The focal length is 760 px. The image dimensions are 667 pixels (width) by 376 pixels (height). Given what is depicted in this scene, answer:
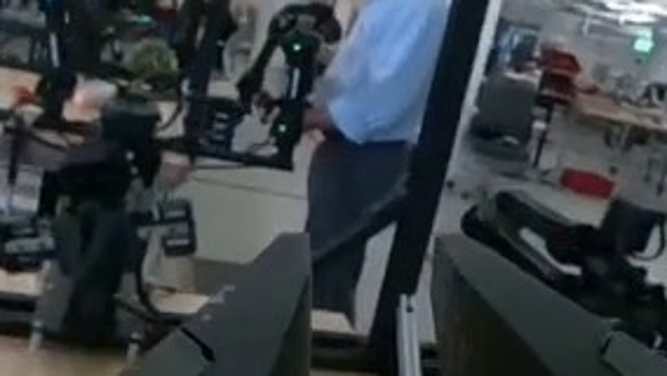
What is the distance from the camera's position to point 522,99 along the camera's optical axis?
216.05 inches

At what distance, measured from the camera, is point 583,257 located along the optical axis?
1.03 meters

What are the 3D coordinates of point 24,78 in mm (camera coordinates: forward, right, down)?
(2557, -1059, -375)

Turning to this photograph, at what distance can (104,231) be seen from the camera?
71.2 cm

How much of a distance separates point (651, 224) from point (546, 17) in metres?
4.91

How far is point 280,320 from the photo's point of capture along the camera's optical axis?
79mm

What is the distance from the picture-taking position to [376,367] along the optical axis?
1.02m

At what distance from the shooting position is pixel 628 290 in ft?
3.06

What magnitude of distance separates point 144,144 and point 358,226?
0.32 meters

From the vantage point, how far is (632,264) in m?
0.95

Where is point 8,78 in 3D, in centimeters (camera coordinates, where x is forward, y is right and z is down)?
(249.3, -108.9, -36.6)

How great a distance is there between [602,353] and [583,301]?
955 mm

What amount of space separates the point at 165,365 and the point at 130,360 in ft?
2.83

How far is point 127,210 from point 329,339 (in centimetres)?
40.8

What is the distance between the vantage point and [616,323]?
909 mm

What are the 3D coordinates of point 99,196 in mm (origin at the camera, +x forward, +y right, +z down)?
(722, -223, 7)

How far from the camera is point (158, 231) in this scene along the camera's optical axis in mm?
731
